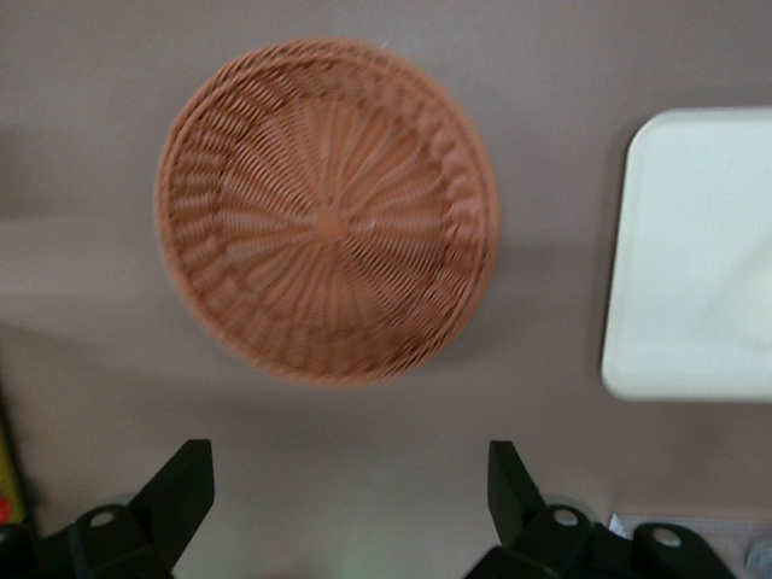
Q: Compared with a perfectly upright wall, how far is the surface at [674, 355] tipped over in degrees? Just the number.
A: 90
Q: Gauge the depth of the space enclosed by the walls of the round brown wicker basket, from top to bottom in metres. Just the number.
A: 0.049
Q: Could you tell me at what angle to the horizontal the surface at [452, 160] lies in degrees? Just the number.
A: 64
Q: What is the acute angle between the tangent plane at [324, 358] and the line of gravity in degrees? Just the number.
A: 37
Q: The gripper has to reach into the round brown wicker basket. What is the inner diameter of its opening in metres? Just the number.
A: 0.273
